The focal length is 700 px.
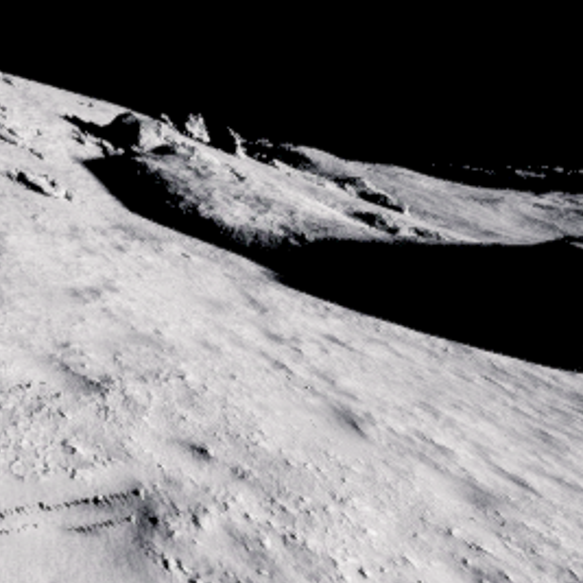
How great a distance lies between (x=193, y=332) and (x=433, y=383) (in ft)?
17.3

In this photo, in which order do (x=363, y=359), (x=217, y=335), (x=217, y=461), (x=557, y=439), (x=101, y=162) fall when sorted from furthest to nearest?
1. (x=101, y=162)
2. (x=363, y=359)
3. (x=557, y=439)
4. (x=217, y=335)
5. (x=217, y=461)

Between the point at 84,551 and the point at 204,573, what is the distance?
2.28 ft

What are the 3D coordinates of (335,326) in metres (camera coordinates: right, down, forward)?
(0.95, 0.90, 16.74)

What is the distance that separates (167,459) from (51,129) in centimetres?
3030

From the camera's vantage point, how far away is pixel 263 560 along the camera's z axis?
4172mm

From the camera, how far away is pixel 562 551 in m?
6.04

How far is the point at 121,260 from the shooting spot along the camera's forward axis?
14.1 meters

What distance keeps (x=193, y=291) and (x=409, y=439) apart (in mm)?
6707

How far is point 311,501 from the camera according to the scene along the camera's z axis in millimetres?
5304

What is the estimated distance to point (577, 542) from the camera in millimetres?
6388

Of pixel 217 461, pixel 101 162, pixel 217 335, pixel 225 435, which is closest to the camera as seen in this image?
pixel 217 461

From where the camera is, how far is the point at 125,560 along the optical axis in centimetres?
365

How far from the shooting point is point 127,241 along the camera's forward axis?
17.7m

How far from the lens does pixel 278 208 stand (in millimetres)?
28577

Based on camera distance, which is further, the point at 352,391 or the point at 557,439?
the point at 557,439

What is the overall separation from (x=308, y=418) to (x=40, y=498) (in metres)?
3.89

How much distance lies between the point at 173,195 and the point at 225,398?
1991 cm

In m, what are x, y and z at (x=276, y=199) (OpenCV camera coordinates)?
(-0.82, -3.72, 30.34)

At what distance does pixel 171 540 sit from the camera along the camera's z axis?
4.02m

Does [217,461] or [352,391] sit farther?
[352,391]

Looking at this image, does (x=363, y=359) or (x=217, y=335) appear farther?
(x=363, y=359)

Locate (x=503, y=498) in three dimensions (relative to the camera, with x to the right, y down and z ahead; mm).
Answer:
(2056, 2081, 6993)
